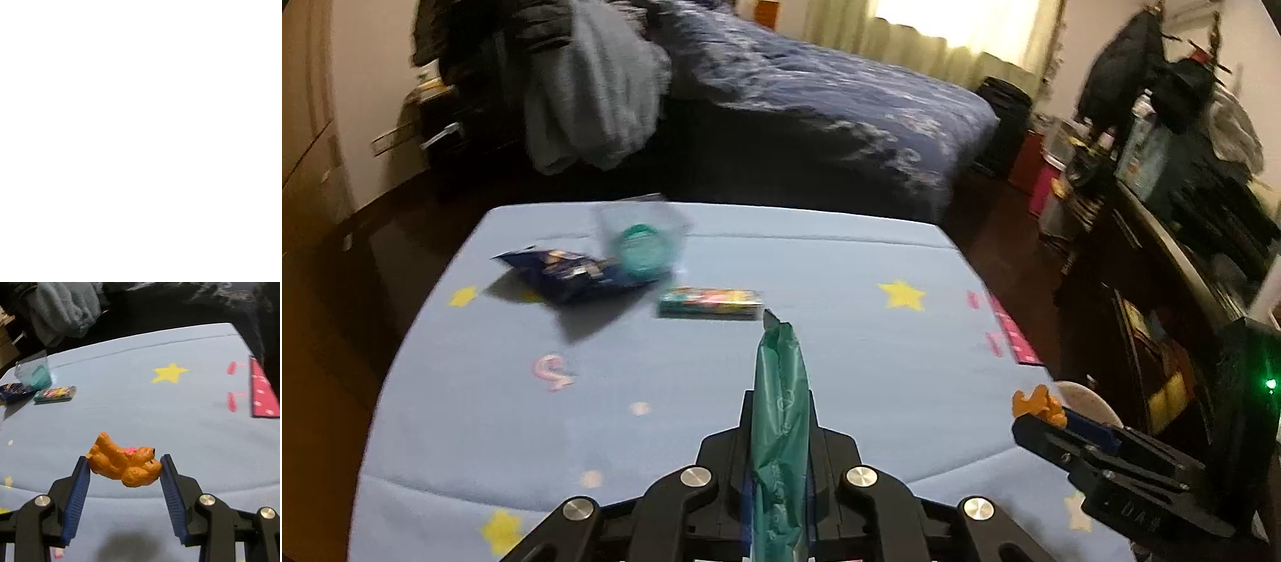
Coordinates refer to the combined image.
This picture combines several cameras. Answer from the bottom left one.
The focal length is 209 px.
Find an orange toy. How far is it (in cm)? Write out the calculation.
Location: (125, 463)
Opposite edges: (89, 450), (159, 474)
Apparent span = sqrt((159 - 89)^2 + (474 - 450)^2) = 74 px
Physical span ≈ 4.1 cm
Depth = focal length * physical span / apparent span = 209 * 4.1 / 74 = 11.6 cm
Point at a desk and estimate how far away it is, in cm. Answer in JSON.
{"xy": [193, 420], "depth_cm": 21.0}
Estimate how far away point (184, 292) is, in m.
0.543
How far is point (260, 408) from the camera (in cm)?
19.0
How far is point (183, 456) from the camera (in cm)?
18.4
